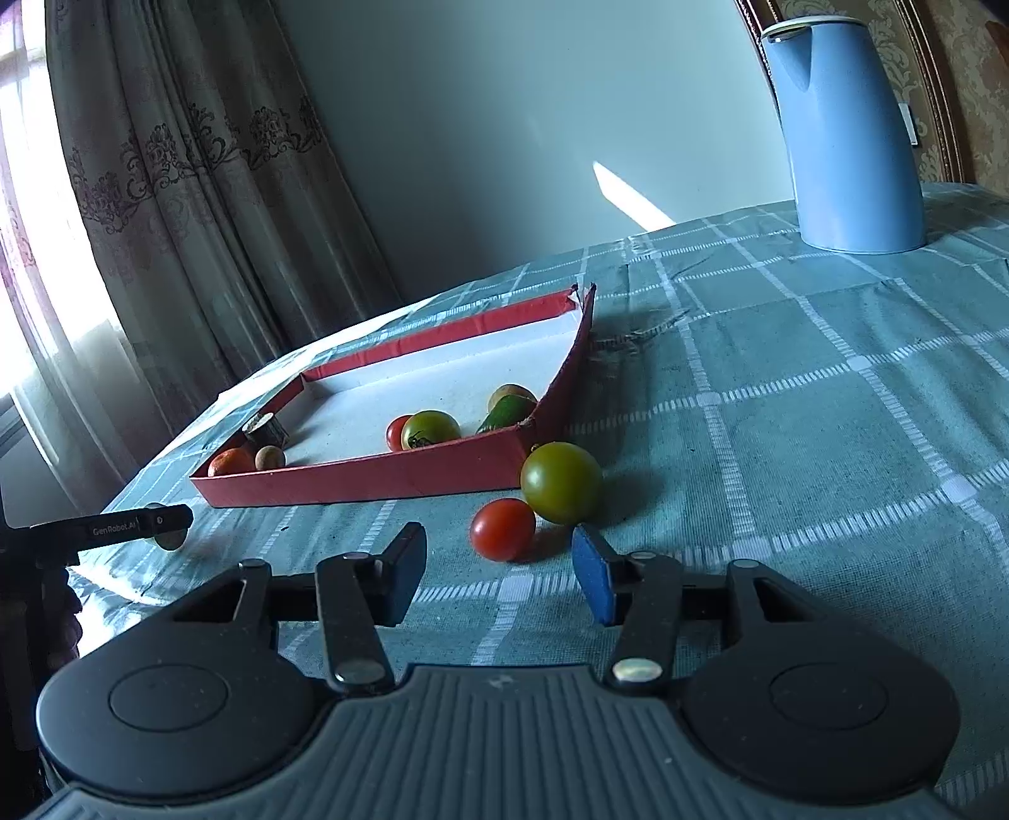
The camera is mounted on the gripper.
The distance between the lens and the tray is 25.0 cm.
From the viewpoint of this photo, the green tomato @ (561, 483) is 18.3 cm away.
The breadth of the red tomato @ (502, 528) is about 2.7 cm.
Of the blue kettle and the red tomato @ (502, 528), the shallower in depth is the red tomato.
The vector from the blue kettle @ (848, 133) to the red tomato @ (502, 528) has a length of 42.8 cm.
